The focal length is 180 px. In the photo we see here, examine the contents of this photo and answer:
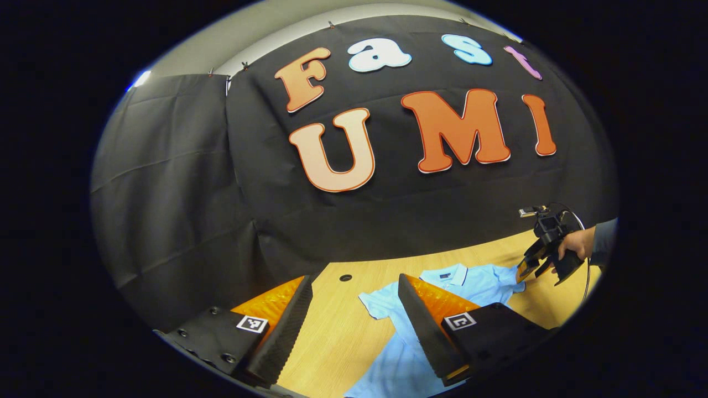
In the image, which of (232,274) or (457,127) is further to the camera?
(232,274)

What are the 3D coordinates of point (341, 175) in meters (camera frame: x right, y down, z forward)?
(-0.042, -0.120, 0.633)

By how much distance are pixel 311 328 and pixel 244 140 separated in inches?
33.48

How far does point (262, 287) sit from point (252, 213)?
0.386 meters

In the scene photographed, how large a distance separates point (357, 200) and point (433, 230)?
0.320 meters

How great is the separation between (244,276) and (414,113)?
3.111ft

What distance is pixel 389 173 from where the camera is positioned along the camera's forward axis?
586 millimetres

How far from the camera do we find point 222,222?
567mm

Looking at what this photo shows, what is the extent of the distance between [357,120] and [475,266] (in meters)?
0.703

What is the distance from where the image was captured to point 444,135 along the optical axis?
0.477m

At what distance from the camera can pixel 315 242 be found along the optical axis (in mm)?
778

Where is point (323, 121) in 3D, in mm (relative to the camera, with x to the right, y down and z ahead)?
(-110, -350, 583)

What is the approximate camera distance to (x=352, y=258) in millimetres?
770

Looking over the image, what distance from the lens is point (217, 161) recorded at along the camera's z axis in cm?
56.9

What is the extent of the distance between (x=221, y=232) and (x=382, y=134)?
0.732 metres

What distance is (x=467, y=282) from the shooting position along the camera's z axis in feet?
1.365

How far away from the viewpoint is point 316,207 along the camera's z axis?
2.378 feet

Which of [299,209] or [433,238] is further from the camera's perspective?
[299,209]

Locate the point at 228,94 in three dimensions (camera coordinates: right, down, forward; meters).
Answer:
(-0.634, -0.632, 0.552)

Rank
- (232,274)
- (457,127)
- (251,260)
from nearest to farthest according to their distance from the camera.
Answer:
(457,127), (232,274), (251,260)

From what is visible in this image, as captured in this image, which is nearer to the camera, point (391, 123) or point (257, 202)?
point (391, 123)

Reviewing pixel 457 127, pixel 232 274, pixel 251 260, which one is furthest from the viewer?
pixel 251 260

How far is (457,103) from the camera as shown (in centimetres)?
41.6
